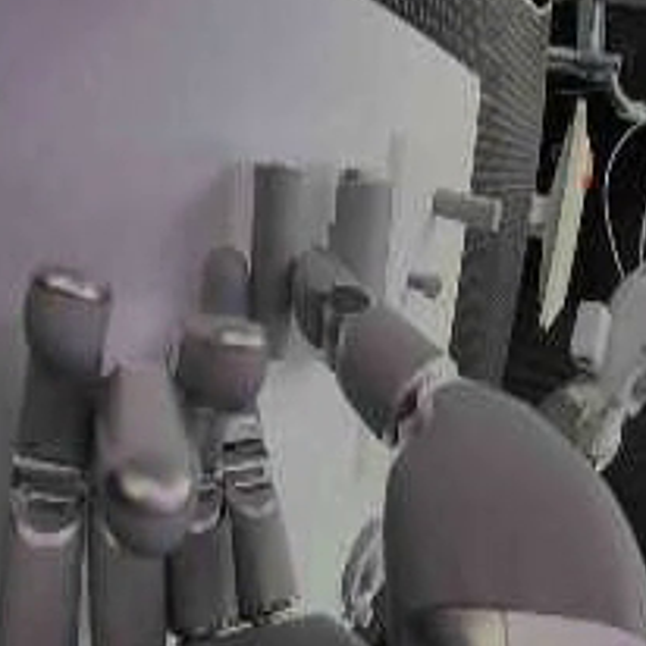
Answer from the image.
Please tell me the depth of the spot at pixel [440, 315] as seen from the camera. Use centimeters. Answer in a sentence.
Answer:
The range from the camera to the spot at pixel [440, 315] is 33.6 centimeters.
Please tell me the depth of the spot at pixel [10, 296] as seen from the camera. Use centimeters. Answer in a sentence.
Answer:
The range from the camera to the spot at pixel [10, 296] is 8.7 centimeters.
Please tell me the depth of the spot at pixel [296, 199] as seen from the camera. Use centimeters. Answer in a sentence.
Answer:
The range from the camera to the spot at pixel [296, 199] is 13.6 centimeters.
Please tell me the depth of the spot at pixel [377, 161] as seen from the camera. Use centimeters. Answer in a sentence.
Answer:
The range from the camera to the spot at pixel [377, 161] is 21.1 centimeters.
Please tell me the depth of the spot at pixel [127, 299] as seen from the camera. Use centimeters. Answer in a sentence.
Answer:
The range from the camera to the spot at pixel [127, 299] is 11.5 centimeters.
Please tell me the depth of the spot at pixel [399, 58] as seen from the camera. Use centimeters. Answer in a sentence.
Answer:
The range from the camera to the spot at pixel [399, 58] is 21.3 centimeters.
